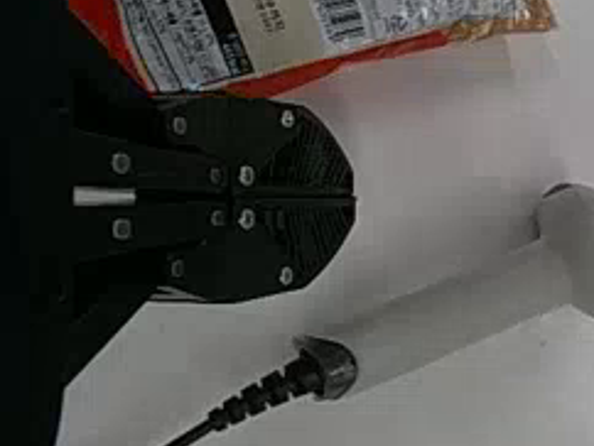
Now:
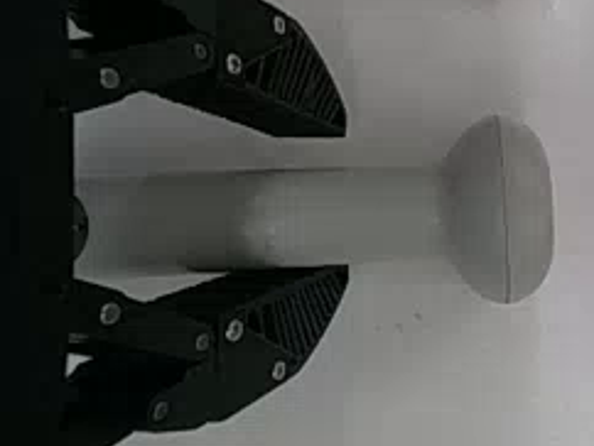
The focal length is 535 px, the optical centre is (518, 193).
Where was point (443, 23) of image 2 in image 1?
[491, 122]
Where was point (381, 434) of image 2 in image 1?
[546, 443]
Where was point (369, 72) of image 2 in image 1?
[454, 181]
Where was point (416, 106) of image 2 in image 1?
[493, 194]
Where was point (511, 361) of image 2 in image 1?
out of view
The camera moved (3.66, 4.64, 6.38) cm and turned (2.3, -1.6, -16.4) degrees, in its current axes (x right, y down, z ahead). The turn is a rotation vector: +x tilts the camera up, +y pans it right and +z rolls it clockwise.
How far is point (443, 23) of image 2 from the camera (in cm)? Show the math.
Match in image 1: (491, 122)
Lens distortion: small
Without the rotation = (491, 122) rotated by (-2.3, 1.6, 16.4) degrees = (524, 141)
Shift in y = 141 - 23 = 118 px
Pixels from centre = 141 - 193 = -52 px
Depth = (focal length * move down - pixels from centre * move ahead) / shift = (535 * 4.64 - (-52) * 6.38) / 118 = (2482.4 - (-331.76)) / 118 = 2814.16 / 118 = 23.8 cm
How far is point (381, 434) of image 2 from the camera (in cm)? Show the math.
Match in image 1: (546, 443)
Lens distortion: small
Without the rotation = (546, 443) rotated by (-2.3, 1.6, 16.4) degrees = (485, 469)
Shift in x = 485 - 381 = 104 px
Pixels from centre = 485 - 518 = -33 px
Depth = (focal length * move right - pixels from centre * move ahead) / shift = (535 * 3.66 - (-33) * 6.38) / 104 = (1958.1 - (-210.54)) / 104 = 2168.64 / 104 = 20.9 cm
